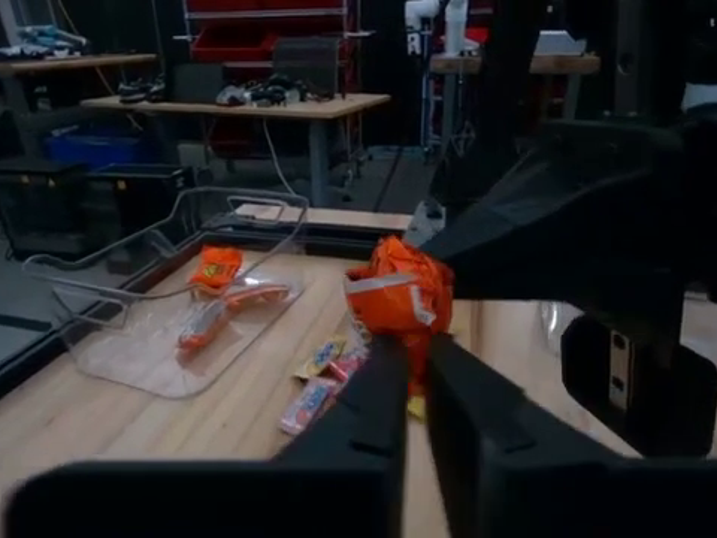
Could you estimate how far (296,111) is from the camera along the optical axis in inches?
96.49

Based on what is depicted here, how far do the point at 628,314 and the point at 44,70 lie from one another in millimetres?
3692

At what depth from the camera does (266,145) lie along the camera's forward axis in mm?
2999

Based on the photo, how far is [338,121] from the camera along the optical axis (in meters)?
2.898

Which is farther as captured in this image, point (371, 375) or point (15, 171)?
point (15, 171)

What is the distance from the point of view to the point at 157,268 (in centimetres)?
60.2

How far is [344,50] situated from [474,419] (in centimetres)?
328.4

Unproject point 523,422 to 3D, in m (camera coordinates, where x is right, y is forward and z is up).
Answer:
(0.022, 0.065, -0.021)

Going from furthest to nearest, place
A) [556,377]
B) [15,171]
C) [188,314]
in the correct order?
1. [15,171]
2. [188,314]
3. [556,377]

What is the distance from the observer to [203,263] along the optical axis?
585 mm

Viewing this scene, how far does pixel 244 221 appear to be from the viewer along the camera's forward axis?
0.731 m

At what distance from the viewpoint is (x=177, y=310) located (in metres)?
0.536

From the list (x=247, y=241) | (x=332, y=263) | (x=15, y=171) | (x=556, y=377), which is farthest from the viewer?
(x=15, y=171)

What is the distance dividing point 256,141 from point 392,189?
100.8cm

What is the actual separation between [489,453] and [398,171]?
12.448 ft

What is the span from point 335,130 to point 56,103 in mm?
1919

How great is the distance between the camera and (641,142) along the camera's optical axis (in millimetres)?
130

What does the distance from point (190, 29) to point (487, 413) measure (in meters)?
3.885

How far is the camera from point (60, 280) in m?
0.378

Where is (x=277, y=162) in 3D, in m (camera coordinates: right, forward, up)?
(-0.497, 2.966, 0.652)

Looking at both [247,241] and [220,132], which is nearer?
[247,241]

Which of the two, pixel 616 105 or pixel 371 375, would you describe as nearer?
pixel 371 375

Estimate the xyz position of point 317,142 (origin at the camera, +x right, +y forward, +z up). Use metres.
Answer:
(-0.233, 2.759, 0.717)
